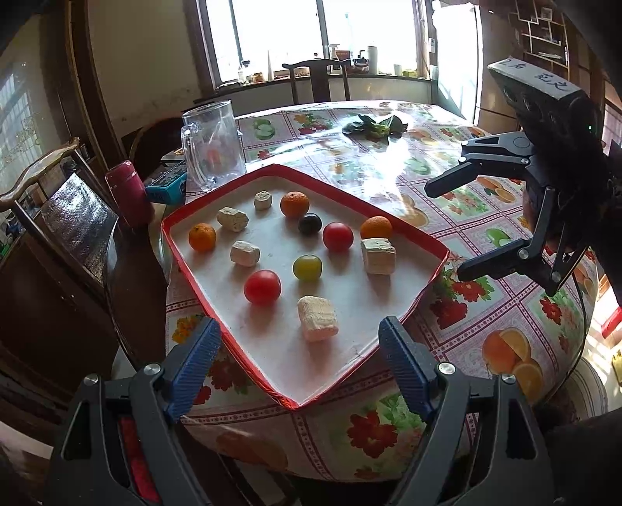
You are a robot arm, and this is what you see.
**Question:** The green fruit at <307, 266> or the red-rimmed white tray: which one is farther away from the camera?
**Answer:** the green fruit

**Question:** How wide is the green fruit at <307, 266> from the gripper's point of view?
**Answer:** 2.7 centimeters

**Question:** Any idea how far the red-rimmed white tray at <294, 369> is from the green fruit at <307, 266>?
**Answer:** 9.5 centimeters

